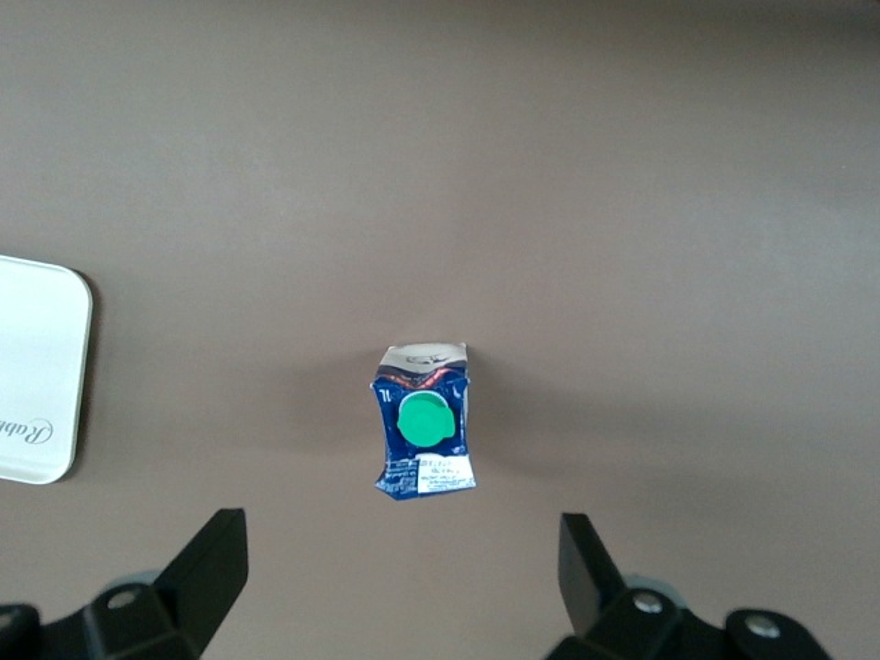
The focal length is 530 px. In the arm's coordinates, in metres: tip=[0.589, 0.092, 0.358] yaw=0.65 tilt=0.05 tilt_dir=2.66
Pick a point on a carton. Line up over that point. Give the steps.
Carton: at (425, 424)
Going straight down, the gripper lands at: (429, 410)
Error right in the image ~ -0.003 m
Error up in the image ~ -0.009 m
Image right, in the arm's axes = (cos(yaw), sin(yaw)) = (cos(0.65), sin(0.65)) = (0.796, 0.605)
Image up, in the arm's axes = (-sin(yaw), cos(yaw)) = (-0.605, 0.796)
Move = error right * image right + error up * image up = -0.003 * (0.796, 0.605) + (-0.009) * (-0.605, 0.796) = (0.003, -0.009) m
New position = tip + move = (0.589, 0.092) + (0.003, -0.009) = (0.592, 0.083) m
Distance to move = sqrt(0.003**2 + (-0.009)**2) = 0.009 m
Lined up before the move (within 0.02 m)? 0.009 < 0.02, so yes
